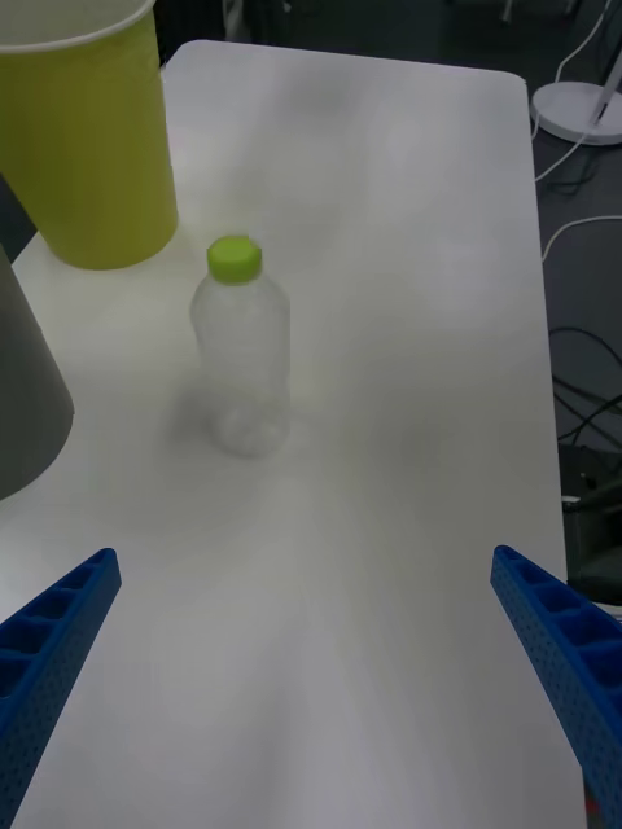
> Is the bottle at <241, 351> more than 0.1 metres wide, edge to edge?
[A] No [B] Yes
A
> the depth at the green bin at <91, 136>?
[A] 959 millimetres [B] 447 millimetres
B
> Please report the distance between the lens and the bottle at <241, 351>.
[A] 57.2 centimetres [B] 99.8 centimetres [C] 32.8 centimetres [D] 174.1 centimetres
C
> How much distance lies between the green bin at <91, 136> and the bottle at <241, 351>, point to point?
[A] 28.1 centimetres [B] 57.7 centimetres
A
